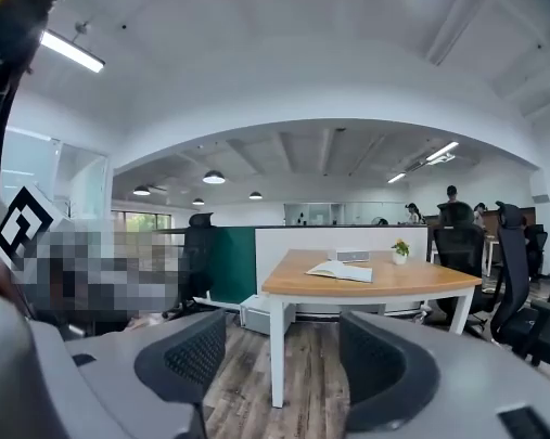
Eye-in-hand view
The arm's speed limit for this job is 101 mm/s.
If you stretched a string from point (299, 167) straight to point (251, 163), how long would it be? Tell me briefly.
approx 1.96 m

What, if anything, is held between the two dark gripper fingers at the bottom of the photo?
Nothing

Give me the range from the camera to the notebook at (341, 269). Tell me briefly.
Roughly 0.75 m from the viewpoint.

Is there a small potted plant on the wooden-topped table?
Yes

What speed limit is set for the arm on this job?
101 mm/s

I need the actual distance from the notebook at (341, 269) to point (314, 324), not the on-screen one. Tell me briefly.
Around 1.10 m, point to point.

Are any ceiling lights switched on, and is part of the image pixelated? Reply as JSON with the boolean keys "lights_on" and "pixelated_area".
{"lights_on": true, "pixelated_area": true}

